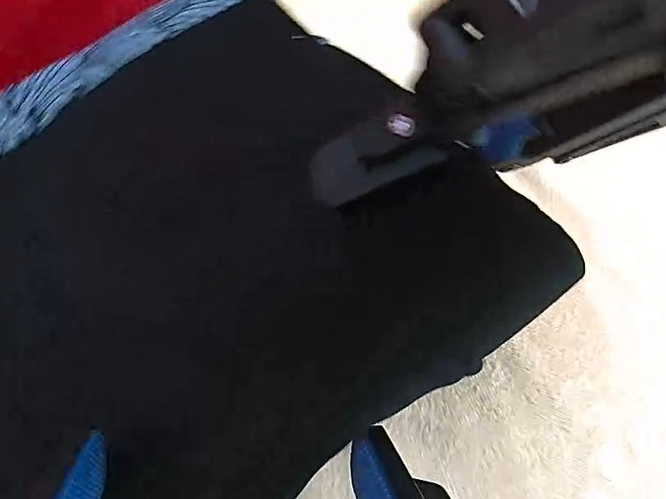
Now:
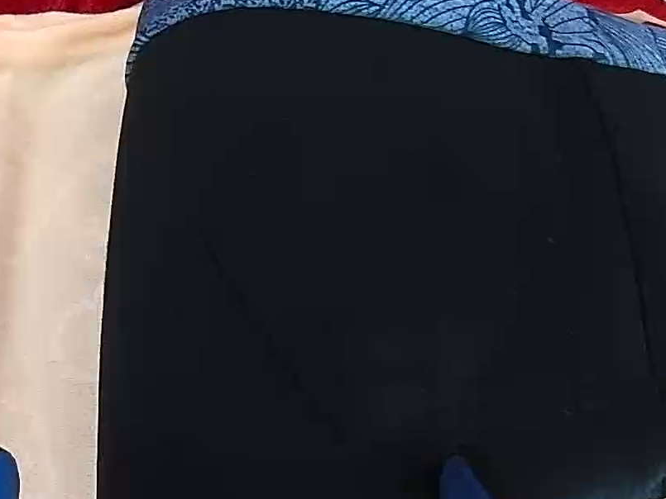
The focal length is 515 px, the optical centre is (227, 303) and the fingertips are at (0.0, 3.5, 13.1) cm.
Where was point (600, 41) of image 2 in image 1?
[79, 75]
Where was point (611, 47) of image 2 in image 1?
[92, 70]
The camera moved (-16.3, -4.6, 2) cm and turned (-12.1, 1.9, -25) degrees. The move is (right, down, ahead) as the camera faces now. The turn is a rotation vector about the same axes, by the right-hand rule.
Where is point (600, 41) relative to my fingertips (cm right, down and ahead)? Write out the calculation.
Match in image 1: (79, 75)
Lens distortion: too large to triangulate
Depth ≈ 14.6 cm
Right of the camera ≈ 15.0 cm
Down from the camera ≈ -10.6 cm
Offset = (right, down, depth) - fingertips = (15.0, -10.6, 14.6) - (0.0, 3.5, 13.1) = (15.0, -14.1, 1.5) cm
If I closed now, would that point be between the fingertips? no
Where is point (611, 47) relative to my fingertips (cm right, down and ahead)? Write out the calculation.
Match in image 1: (92, 70)
Lens distortion: too large to triangulate
Depth ≈ 14.6 cm
Right of the camera ≈ 15.7 cm
Down from the camera ≈ -10.5 cm
Offset = (right, down, depth) - fingertips = (15.7, -10.5, 14.6) - (0.0, 3.5, 13.1) = (15.7, -14.0, 1.5) cm
If I closed now, would that point be between the fingertips? no
